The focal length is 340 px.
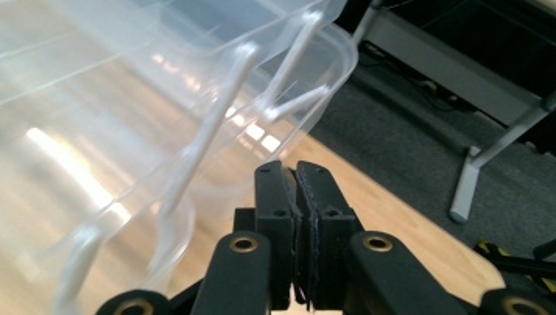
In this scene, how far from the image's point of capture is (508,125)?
1.45m

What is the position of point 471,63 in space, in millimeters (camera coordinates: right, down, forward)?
(776, -379, 1408)

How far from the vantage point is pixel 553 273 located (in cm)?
105.3

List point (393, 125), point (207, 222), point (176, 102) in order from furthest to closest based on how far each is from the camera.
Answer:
1. point (393, 125)
2. point (176, 102)
3. point (207, 222)

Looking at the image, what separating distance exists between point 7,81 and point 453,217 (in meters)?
1.44

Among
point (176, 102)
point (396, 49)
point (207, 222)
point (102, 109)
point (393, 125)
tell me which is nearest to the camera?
point (207, 222)

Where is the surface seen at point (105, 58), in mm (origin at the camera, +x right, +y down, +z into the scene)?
(-199, -114, 380)

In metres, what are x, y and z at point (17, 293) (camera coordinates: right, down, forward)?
(-0.178, 0.093, 0.218)

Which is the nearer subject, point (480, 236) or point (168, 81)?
point (168, 81)

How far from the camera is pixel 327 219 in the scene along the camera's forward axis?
0.08m

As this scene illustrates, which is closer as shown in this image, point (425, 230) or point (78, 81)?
point (78, 81)

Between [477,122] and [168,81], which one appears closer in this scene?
[168,81]

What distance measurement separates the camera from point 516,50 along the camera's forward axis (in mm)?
1604

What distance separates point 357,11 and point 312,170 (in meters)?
2.00

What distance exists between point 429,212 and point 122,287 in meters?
1.33

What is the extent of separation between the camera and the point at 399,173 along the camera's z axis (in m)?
1.44

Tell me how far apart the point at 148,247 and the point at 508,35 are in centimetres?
184.6

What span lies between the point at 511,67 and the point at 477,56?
0.16 m

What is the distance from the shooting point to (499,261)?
1139mm

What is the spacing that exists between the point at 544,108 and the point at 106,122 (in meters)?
1.52

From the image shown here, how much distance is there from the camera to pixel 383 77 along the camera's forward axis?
1884 millimetres

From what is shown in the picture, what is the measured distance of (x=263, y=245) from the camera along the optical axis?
0.235 ft

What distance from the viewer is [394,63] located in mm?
1946
